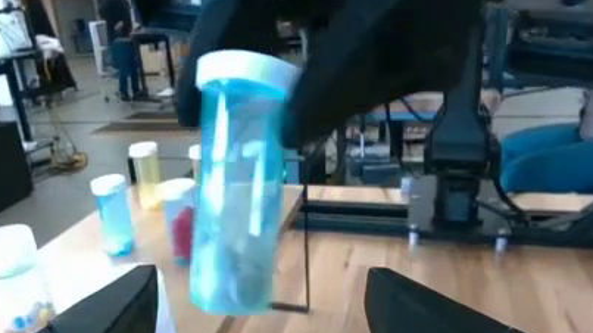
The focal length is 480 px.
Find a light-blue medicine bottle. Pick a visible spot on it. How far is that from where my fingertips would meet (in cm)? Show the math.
Where the fingertips would meet: pixel (272, 290), depth ≈ 11.0 cm
Light-blue medicine bottle: pixel (237, 196), depth ≈ 12.3 cm
Ahead = object depth - fingertip depth = 12.3 - 11.0 = 1.3 cm
Right of the fingertips ≈ -0.8 cm
Down from the fingertips ≈ -2.2 cm
Straight-line distance = √(ahead² + right² + down²) = √(1.3² + (-0.8)² + (-2.2)²) = 2.7 cm
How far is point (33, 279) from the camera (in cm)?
29.7
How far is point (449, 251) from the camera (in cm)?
62.0
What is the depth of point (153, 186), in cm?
47.0
